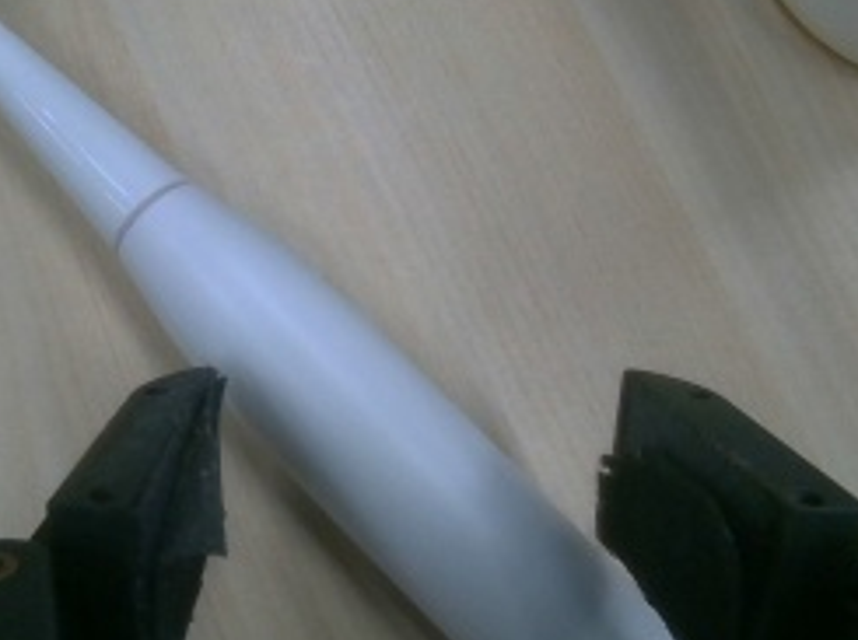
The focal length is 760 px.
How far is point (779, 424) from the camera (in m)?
0.136
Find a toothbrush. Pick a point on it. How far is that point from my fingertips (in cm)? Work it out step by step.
Where the fingertips would meet: at (405, 428), depth ≈ 11.2 cm
Toothbrush: at (523, 592), depth ≈ 10.5 cm
Forward = object depth - fingertip depth = 10.5 - 11.2 = -0.7 cm
Right of the fingertips ≈ 1.6 cm
Down from the fingertips ≈ 2.2 cm
Straight-line distance = √(forward² + right² + down²) = √((-0.7)² + 1.6² + 2.2²) = 2.8 cm
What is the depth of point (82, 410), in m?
0.125
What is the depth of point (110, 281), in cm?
12.8
